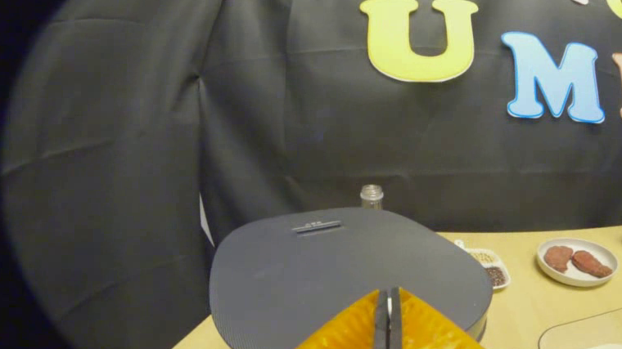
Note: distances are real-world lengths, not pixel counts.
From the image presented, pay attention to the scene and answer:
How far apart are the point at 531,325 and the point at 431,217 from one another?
488 mm

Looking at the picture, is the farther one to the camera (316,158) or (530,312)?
(316,158)

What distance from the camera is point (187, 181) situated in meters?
0.81

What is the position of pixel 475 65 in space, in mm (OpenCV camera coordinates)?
(438, -358, 566)

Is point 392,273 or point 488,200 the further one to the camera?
point 488,200

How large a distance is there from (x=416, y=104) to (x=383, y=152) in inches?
7.10

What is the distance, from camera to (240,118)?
0.82 metres

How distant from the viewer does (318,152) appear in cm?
75.9

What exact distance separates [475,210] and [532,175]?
219 millimetres

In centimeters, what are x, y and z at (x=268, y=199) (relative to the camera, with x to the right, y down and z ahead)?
(-14.4, 9.3, 85.1)

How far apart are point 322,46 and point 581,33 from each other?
906mm

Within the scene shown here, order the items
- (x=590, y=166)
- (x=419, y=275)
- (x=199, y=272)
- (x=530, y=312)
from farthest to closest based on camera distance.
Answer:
(x=199, y=272) > (x=590, y=166) > (x=530, y=312) > (x=419, y=275)

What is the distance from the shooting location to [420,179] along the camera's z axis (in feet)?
2.23

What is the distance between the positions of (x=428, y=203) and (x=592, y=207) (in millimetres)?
604

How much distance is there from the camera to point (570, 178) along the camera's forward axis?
19.56 inches

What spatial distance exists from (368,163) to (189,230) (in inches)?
25.51

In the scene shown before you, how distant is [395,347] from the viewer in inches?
3.24

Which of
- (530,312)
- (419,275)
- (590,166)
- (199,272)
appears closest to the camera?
(419,275)

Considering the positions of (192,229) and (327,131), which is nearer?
(327,131)

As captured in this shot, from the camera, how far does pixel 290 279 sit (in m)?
0.20

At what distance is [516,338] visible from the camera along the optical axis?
20.7cm

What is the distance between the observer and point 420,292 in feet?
0.53

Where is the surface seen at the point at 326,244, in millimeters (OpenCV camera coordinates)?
(12, 76, 243)
